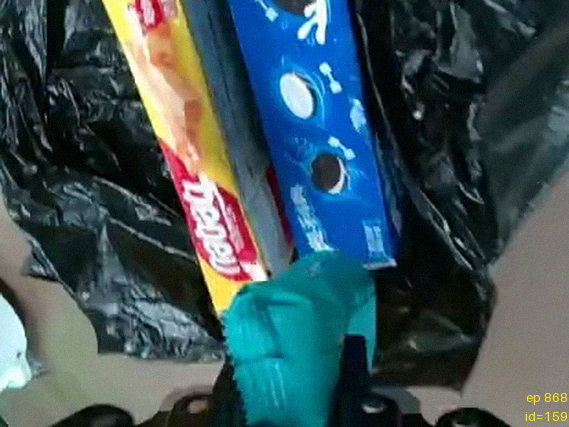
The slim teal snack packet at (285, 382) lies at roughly 5 inches from the camera.
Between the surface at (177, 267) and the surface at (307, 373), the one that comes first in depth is the surface at (307, 373).
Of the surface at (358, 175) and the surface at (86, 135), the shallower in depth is the surface at (358, 175).
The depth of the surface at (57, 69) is 13 inches.
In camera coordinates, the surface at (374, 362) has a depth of 13 inches.
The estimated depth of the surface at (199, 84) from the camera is 9 inches.
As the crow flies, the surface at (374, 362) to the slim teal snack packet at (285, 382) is 8 inches.
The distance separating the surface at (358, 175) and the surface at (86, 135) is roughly 8 inches.
